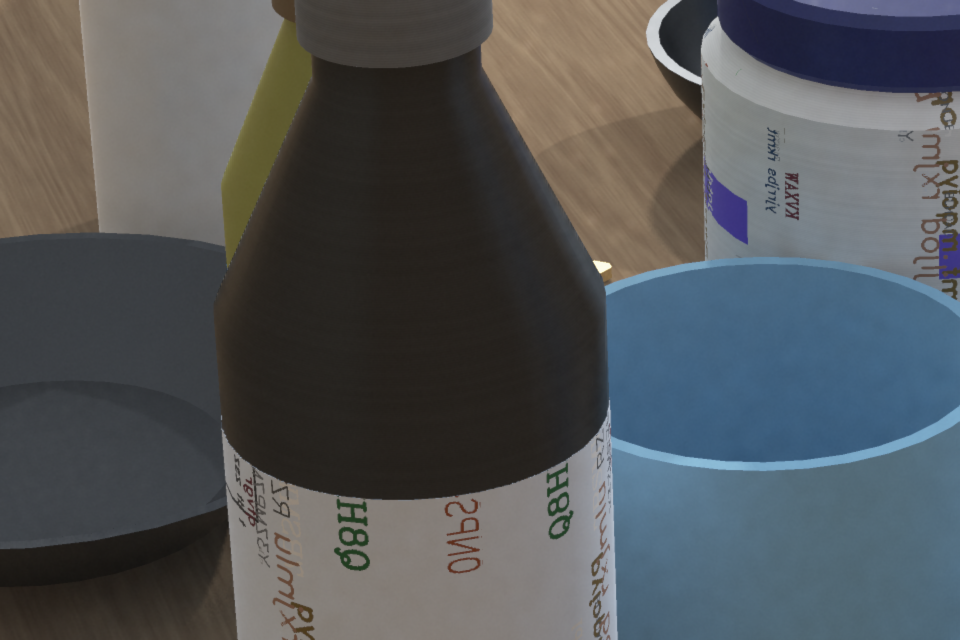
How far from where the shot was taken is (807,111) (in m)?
0.784

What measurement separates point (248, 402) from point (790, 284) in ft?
0.525

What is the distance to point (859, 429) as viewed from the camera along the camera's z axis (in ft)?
2.633

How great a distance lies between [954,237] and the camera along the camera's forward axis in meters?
0.787

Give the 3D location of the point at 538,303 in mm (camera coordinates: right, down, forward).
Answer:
(9, -3, 658)

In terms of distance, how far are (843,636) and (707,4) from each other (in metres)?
0.363

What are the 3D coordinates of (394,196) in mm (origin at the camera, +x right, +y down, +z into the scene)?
(-13, -19, 649)

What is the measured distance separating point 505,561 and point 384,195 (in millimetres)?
61

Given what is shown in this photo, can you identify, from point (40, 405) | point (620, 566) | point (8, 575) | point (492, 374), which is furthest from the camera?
point (40, 405)

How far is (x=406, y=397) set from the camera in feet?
2.135

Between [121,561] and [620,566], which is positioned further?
[121,561]

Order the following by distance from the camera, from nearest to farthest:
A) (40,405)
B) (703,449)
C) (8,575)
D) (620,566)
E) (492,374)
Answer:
(492,374) < (620,566) < (703,449) < (8,575) < (40,405)

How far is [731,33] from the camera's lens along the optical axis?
79.9cm

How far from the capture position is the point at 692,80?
102.3cm

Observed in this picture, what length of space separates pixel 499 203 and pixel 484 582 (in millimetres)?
59

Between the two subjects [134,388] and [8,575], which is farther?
[134,388]

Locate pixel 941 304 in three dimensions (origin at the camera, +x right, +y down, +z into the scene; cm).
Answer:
(8.3, -0.3, 77.6)

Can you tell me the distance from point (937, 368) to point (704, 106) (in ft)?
0.234

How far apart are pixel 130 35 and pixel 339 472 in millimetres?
324

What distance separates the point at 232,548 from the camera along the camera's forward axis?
69.0 centimetres

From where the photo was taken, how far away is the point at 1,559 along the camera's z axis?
2.780 feet

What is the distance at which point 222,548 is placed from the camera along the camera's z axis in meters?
0.884

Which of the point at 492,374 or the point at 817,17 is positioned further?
the point at 817,17
